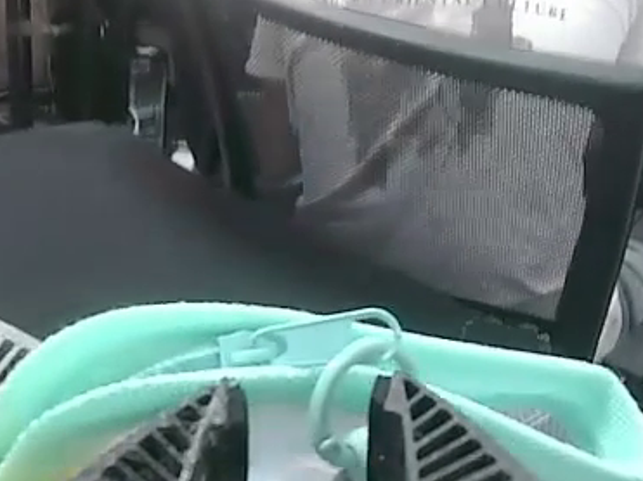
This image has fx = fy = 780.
[request] Less than 38 cm between the lens and point (x=560, y=109)? Write 1 for yes and 0 for no.
[reply] 0
[request] In terms of distance to the camera, which is greater: point (x=352, y=19) or point (x=111, y=66)? Answer in a sentence.
[reply] Measured from the camera, the farther of point (x=352, y=19) and point (x=111, y=66) is point (x=111, y=66).
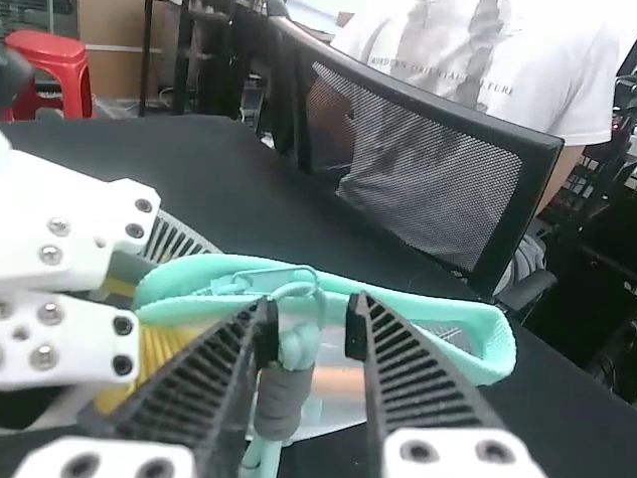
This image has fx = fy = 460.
[request] Less than 8 cm between the lens and point (x=177, y=274)? Write 1 for yes and 0 for no.
[reply] 0
[request] In terms of distance to the camera, which is greater: point (x=140, y=214) or point (x=42, y=147)? Answer in a sentence.
[reply] Measured from the camera, the farther of point (x=140, y=214) and point (x=42, y=147) is point (x=42, y=147).
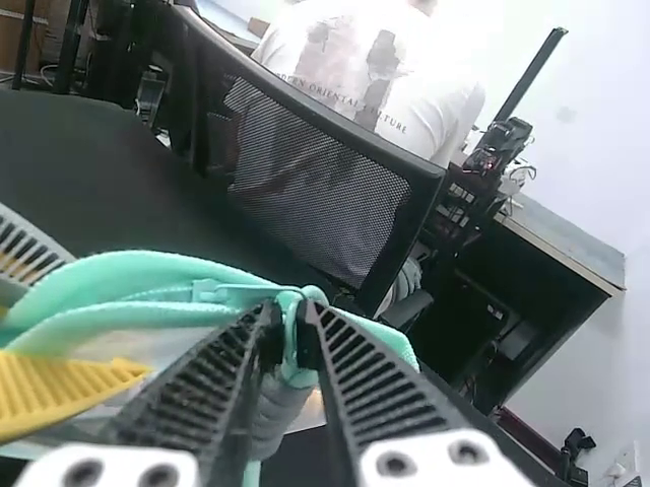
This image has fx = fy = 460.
[request] Less than 73 cm between the lens and point (x=466, y=363)? Write 1 for yes and 0 for no.
[reply] 0
[request] In terms of distance to the camera, which is greater: point (x=297, y=139) or point (x=629, y=207)? Answer in a sentence.
[reply] Measured from the camera, the farther of point (x=297, y=139) and point (x=629, y=207) is point (x=629, y=207).
